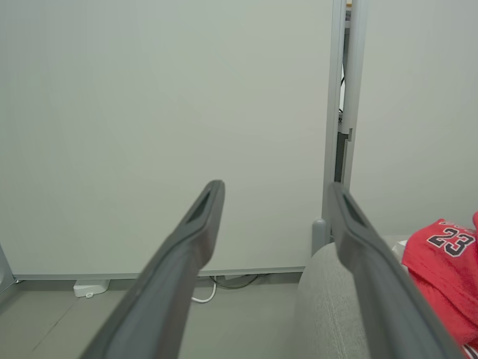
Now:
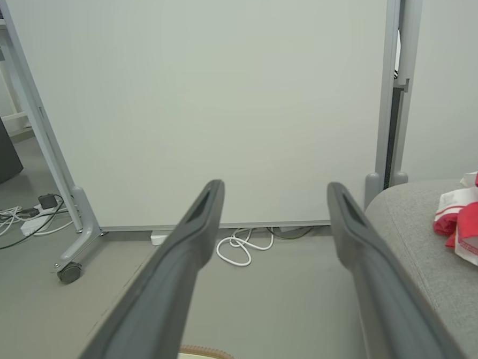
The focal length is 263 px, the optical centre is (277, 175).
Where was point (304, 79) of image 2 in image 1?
[248, 124]
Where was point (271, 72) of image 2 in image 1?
[214, 114]
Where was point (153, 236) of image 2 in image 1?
[77, 286]
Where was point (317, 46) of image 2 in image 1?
[261, 92]
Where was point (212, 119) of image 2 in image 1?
[148, 160]
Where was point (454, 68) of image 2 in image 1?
[393, 121]
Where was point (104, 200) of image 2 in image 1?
[18, 245]
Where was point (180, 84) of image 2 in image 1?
[113, 122]
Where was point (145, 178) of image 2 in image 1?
[68, 221]
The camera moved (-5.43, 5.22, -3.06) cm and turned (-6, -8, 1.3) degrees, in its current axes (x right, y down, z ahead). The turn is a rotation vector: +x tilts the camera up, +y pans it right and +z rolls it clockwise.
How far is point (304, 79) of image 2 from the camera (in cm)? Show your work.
In image 1: (248, 124)
Lens distortion: small
With the camera's turn undone = (248, 124) rotated by (6, 8, -1.3) degrees = (283, 95)
Disparity in x = 283 - 304 = -21 px
Pixels from centre = 283 - 277 = 6 px
Depth = (focal length * move right - pixels from centre * move ahead) / disparity = (263 * (-5.43) - 6 * (-3.06)) / (-21) = (-1428.09 - (-18.36)) / (-21) = -1409.73 / (-21) = 67.1 cm
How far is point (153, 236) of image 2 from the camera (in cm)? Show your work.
In image 1: (77, 286)
Lens distortion: too large to triangulate
Depth ~ 94.3 cm
